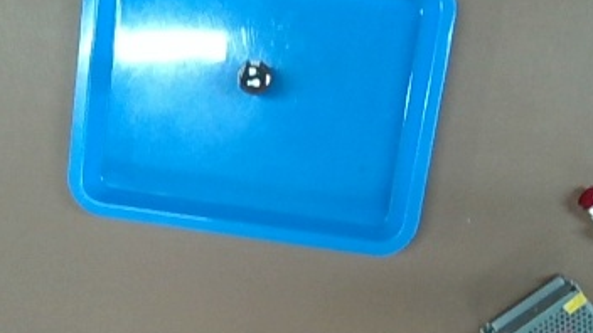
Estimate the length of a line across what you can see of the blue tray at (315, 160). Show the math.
Actual size ≈ 33.5 cm
Edge pixels: (77, 64), (437, 116)
Size in pixels = √((437 − 77)² + (116 − 64)²) = 364 px
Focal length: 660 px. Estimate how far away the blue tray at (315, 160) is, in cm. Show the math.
Depth = focal length × actual size ÷ size in pixels = 660 × 33.5 ÷ 364 = 60.7 cm
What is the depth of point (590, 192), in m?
0.619
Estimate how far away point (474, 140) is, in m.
0.630
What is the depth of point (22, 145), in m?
0.639
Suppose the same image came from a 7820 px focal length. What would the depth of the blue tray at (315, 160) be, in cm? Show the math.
Depth = focal length × actual size ÷ size in pixels = 7820 × 33.5 ÷ 364 = 719.7 cm
